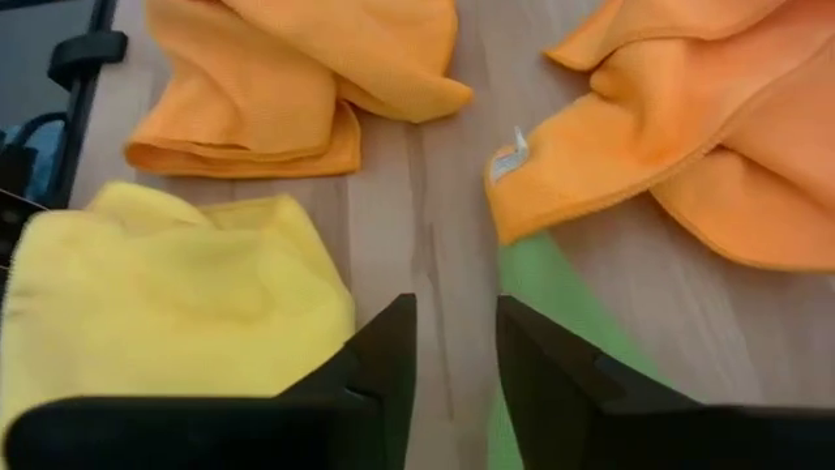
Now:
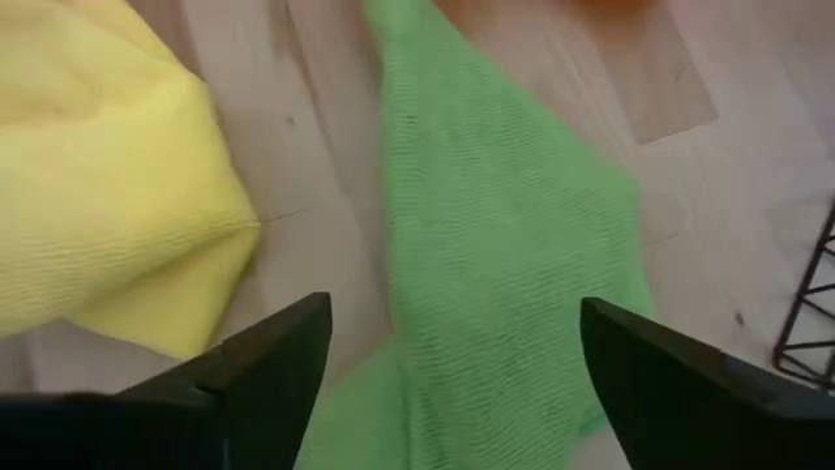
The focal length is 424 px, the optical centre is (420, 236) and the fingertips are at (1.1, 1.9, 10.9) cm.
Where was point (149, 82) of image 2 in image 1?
[311, 304]
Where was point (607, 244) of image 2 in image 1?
out of view
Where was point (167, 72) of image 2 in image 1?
[328, 297]
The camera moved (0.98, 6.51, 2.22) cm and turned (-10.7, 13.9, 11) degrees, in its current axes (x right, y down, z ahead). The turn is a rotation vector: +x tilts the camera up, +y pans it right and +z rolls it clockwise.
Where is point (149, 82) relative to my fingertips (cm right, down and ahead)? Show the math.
Same point in image 1: (311, 304)
Lens distortion: small
Without the rotation = (311, 304) rotated by (10.7, -13.9, -11) degrees = (204, 258)
Parallax in y = 258 - 82 = 176 px
Pixels from centre = 258 - 236 = 22 px
Depth = (focal length · move down - pixels from centre · move ahead) / parallax = (424 · 6.51 - 22 · 2.22) / 176 = (2760.24 - 48.84) / 176 = 2711.4 / 176 = 15.4 cm
Right of the camera ≈ -10.0 cm
Down from the camera ≈ -5.7 cm
Offset = (right, down, depth) - fingertips = (-10.0, -5.7, 15.4) - (1.1, 1.9, 10.9) = (-11.1, -7.6, 4.5) cm
Between the fingers? no
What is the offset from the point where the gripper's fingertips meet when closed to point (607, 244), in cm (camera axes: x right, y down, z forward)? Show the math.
Same point in image 1: out of view, so can't triangulate
Estimated depth ≈ 14.9 cm
Right of the camera = (x - centre x) · depth / focal length = (607 - 420) · 14.9 / 424 = 6.6 cm
Down from the camera = (y - centre y) · depth / focal length = (244 - 236) · 14.9 / 424 = 0.3 cm
Offset = (right, down, depth) - fingertips = (6.6, 0.3, 14.9) - (1.1, 1.9, 10.9) = (5.5, -1.6, 4.0) cm
Between the fingers? no
